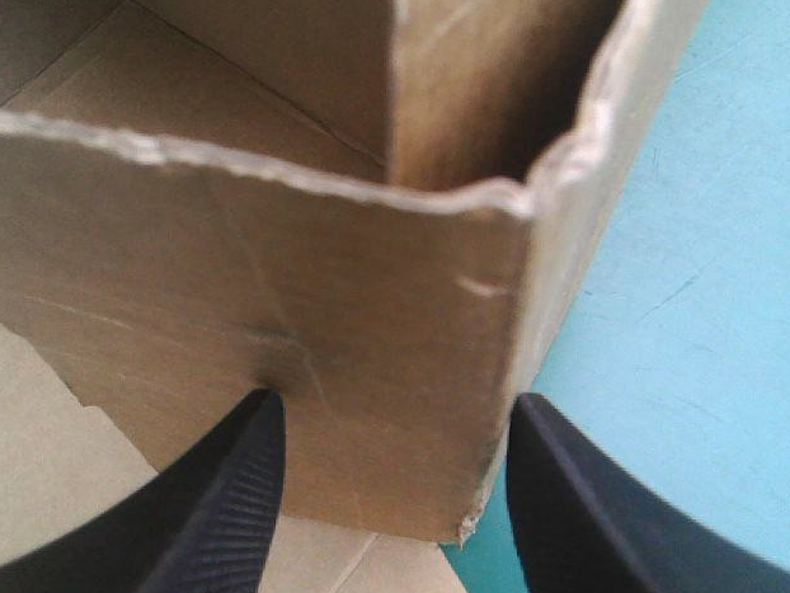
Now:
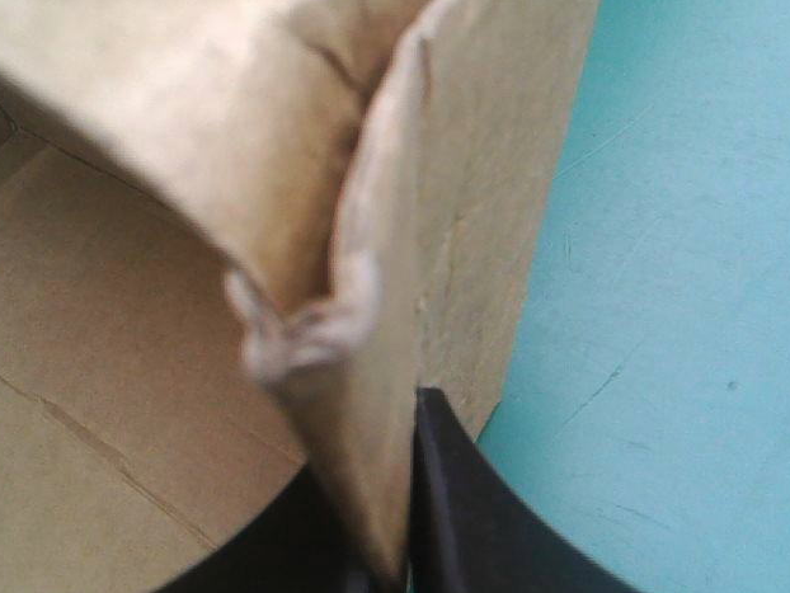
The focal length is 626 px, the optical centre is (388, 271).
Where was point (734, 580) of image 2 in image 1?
[777, 471]
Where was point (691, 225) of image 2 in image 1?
[779, 153]
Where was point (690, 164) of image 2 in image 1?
[785, 95]
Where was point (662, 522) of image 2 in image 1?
[716, 415]
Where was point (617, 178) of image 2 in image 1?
[713, 100]
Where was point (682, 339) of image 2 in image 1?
[757, 258]
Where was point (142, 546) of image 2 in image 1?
hidden
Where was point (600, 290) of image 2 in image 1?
[683, 204]
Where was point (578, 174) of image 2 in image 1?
[675, 92]
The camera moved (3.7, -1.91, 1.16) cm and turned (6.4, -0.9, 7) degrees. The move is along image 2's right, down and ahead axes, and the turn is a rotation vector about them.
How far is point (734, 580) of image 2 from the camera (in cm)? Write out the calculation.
Match in image 1: (777, 471)
Lens distortion: small
Corrected for the turn = (777, 471) rotated by (-6.4, 0.9, -7) degrees = (833, 501)
Disparity in x = 833 - 734 = 99 px
Pixels from centre = 833 - 388 = 445 px
Depth = (focal length * move right - pixels from centre * move ahead) / disparity = (626 * 3.7 - 445 * 1.16) / 99 = (2316.2 - 516.2) / 99 = 1800 / 99 = 18.2 cm
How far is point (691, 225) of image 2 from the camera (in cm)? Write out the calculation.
Match in image 1: (779, 153)
Lens distortion: small
Corrected for the turn = (779, 153) rotated by (-6.4, 0.9, -7) degrees = (772, 177)
Disparity in x = 772 - 691 = 81 px
Pixels from centre = 772 - 388 = 384 px
Depth = (focal length * move right - pixels from centre * move ahead) / disparity = (626 * 3.7 - 384 * 1.16) / 81 = (2316.2 - 445.44) / 81 = 1870.76 / 81 = 23.1 cm
